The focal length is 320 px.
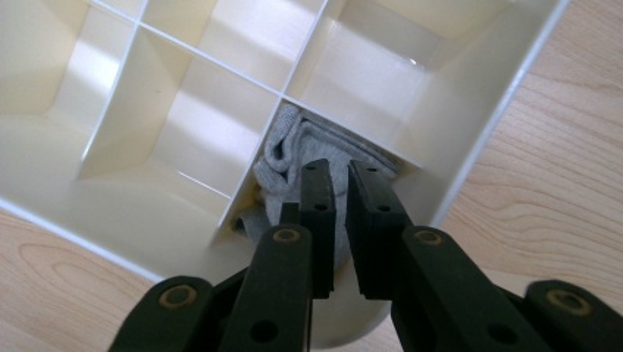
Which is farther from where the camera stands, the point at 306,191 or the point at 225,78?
the point at 225,78

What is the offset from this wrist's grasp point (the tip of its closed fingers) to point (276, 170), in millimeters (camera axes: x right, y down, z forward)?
(-21, -8, 4)

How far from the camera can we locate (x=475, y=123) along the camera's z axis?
91 mm

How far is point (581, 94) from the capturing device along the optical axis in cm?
15.7

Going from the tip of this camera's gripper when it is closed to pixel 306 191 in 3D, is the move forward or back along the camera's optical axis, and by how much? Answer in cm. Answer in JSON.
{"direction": "back", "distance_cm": 3.0}

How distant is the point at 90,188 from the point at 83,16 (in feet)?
0.32

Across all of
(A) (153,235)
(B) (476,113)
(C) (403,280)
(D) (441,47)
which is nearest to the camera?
(C) (403,280)

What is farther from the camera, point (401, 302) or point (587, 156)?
point (587, 156)

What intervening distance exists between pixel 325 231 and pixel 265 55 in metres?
0.11

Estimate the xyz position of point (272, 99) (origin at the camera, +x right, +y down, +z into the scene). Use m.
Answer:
(-0.019, -0.039, 0.162)

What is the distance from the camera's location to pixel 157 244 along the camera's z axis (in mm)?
111

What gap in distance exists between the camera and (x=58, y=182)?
0.375 feet

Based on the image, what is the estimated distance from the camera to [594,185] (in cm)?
16.3

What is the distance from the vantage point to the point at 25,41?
0.14 m

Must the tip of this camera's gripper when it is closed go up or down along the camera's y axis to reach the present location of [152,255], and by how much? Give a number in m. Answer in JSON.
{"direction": "down", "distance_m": 0.019}

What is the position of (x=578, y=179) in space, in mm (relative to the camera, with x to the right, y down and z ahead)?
(138, 2, 163)

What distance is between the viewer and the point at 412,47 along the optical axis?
0.16 metres

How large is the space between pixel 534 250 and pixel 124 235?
0.631ft

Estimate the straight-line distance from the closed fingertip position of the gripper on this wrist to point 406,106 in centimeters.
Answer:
7.4

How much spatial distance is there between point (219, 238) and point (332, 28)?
0.367 ft

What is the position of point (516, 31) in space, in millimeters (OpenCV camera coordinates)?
(60, -42, 93)

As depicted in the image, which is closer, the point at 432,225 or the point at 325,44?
the point at 432,225

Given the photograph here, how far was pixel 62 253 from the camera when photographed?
0.18 metres

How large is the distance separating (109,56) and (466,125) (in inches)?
6.71

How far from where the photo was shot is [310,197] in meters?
0.08

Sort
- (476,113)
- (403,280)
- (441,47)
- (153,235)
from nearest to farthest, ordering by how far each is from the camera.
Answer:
(403,280) → (476,113) → (153,235) → (441,47)

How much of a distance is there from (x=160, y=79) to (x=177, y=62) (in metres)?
0.01
